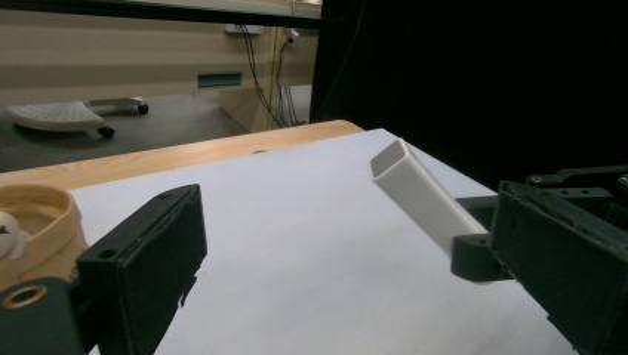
**Question:** From the camera, how far is the white stick at (421, 194)? Give it in cm.
**Answer:** I'd say 14.5 cm.

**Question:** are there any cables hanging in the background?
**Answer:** yes, a few dark ones

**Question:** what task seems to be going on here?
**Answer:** a robot seems to be handling a white object over a table covered with a white sheet.

**Question:** What's the depth to the spot at pixel (251, 269)? Give it in cm.
**Answer:** Roughly 29.4 cm.

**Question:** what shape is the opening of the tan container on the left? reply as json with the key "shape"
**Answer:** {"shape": "round"}

